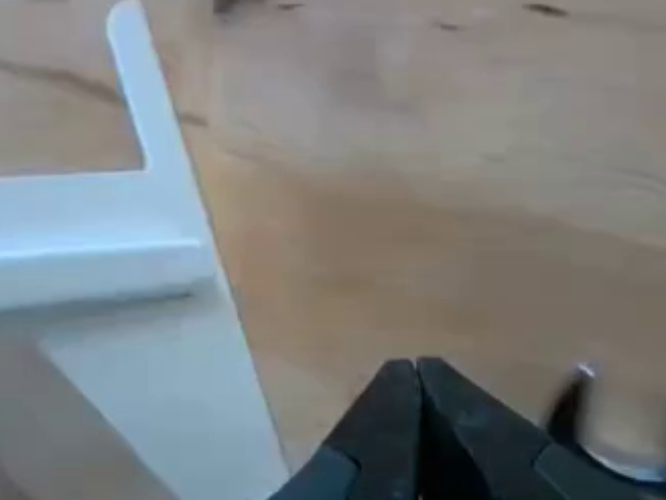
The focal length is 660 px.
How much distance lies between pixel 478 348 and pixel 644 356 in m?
0.03

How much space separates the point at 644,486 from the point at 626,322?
0.03m

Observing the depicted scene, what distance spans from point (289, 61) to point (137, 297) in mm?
59

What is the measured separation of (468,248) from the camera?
10.6 centimetres

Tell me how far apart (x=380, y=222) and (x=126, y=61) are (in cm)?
7.7

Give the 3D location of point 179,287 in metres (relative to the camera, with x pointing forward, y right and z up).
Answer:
(0.144, -0.033, -0.008)

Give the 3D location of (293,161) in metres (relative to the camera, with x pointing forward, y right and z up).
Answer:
(0.127, -0.007, 0.017)

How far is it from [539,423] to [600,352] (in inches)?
0.64

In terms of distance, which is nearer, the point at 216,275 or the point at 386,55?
the point at 386,55

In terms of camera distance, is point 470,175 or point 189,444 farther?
point 189,444

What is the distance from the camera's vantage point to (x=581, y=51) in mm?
90

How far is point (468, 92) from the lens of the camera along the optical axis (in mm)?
102

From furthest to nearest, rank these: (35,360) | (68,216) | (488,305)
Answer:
(35,360) > (68,216) > (488,305)

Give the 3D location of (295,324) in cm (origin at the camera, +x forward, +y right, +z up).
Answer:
(13.3, -0.7, -1.5)

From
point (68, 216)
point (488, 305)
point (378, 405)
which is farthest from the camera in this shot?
point (68, 216)

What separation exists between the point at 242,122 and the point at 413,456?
0.08 metres

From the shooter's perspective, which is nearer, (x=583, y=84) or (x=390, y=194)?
(x=583, y=84)

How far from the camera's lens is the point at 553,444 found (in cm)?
7.2

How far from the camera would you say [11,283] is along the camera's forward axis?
127mm

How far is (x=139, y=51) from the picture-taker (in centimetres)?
15.1

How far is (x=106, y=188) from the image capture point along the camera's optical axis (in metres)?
0.14

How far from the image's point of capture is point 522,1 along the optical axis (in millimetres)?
95

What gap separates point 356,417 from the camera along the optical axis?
80 mm
